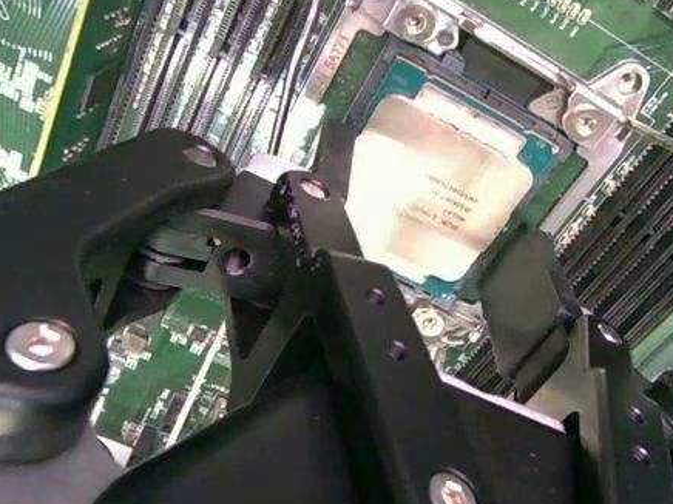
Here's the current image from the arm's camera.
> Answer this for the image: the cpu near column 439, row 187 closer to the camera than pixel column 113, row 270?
No.
